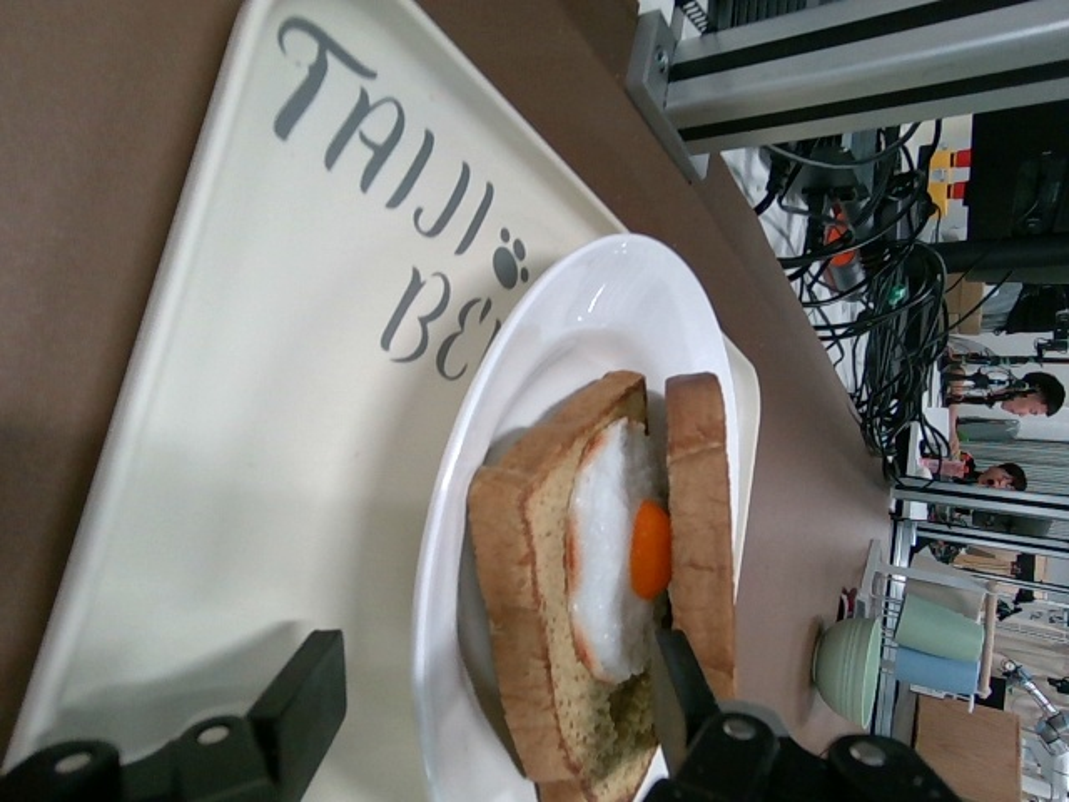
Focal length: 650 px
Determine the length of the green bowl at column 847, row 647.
About 10.3cm, I think.
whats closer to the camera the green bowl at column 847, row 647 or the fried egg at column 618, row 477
Should be the fried egg.
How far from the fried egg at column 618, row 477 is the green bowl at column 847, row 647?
My estimate is 61.8cm.
